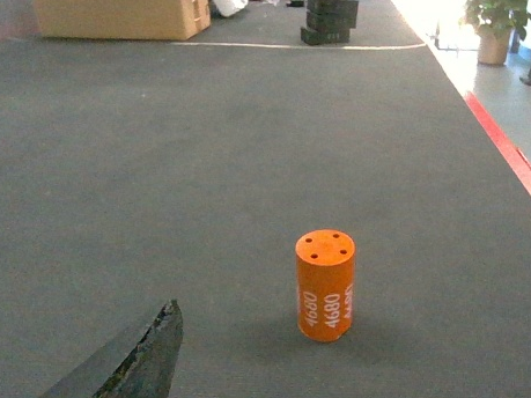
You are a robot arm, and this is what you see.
[request] How far to go forward till I'm level with the orange cap? (in mm)
[reply] about 193mm
[request] My fingers vs the orange cap: how far apart, left to right? (in mm)
[reply] 12mm left
